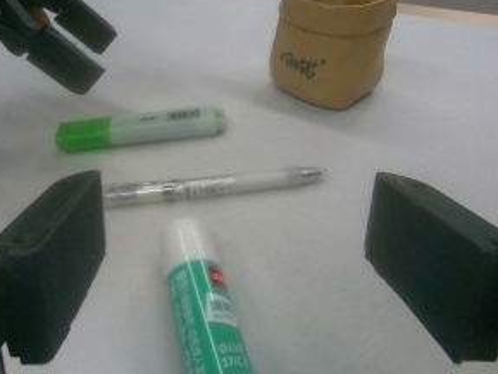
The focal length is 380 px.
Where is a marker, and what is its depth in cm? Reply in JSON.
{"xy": [109, 131], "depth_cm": 26.4}
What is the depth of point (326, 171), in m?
0.231
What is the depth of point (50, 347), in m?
0.068
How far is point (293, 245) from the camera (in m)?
0.194
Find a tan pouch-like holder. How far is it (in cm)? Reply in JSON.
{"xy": [326, 54], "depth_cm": 25.5}
